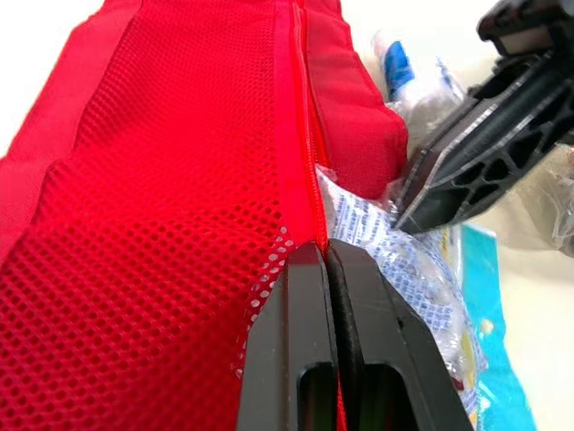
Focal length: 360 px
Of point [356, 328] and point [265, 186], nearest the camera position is point [356, 328].
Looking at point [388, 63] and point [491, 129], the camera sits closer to point [491, 129].
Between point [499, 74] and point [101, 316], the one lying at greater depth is point [499, 74].
